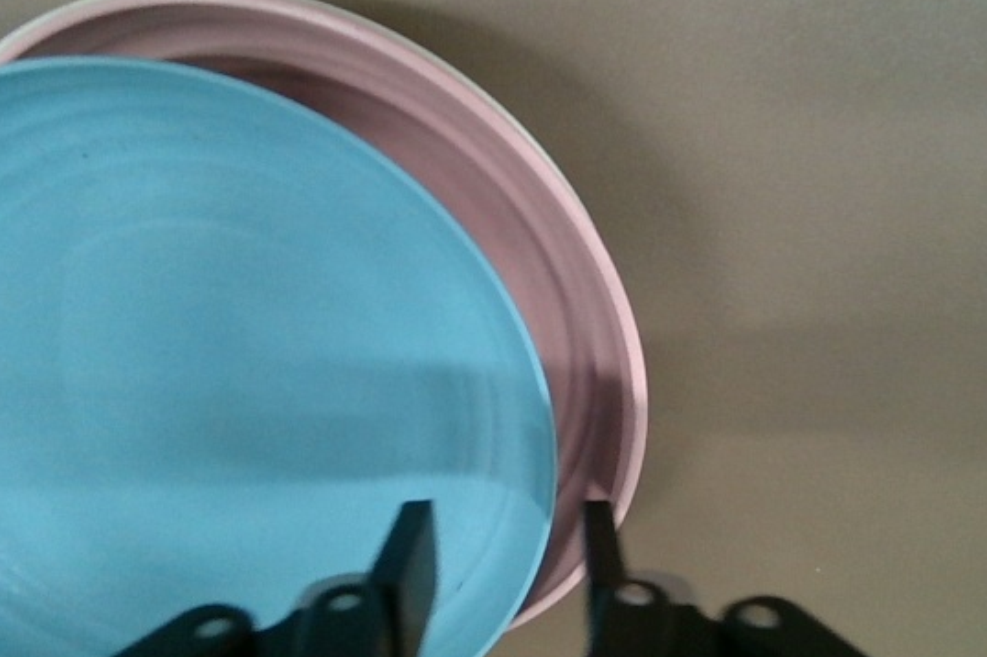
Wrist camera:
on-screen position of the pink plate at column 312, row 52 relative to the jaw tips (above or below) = above
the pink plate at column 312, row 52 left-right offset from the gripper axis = 0.04 meters to the left
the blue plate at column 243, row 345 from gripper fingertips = 0.09 meters
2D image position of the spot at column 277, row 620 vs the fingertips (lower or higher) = lower
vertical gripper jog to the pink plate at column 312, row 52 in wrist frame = 0.11 meters up
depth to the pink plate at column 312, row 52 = 0.16 meters
